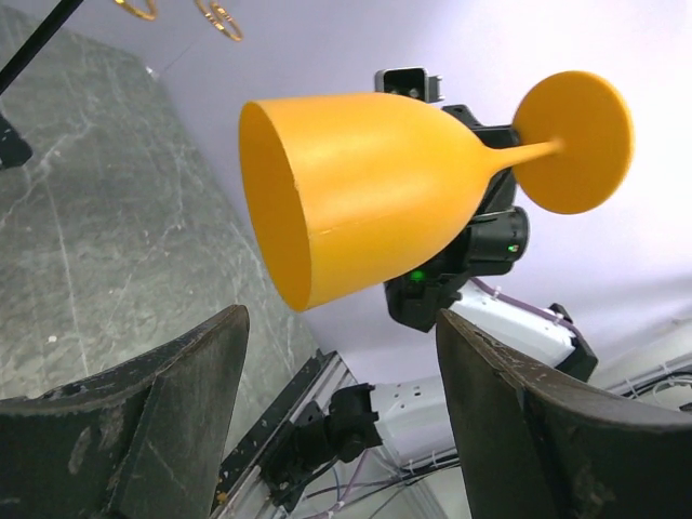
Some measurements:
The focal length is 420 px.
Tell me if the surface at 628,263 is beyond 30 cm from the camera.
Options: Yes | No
Yes

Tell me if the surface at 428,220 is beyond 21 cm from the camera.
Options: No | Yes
No

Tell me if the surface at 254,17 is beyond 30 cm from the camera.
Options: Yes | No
Yes

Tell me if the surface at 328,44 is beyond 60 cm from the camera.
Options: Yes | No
Yes

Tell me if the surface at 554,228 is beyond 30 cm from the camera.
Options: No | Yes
Yes

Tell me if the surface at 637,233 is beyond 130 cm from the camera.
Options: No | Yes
No

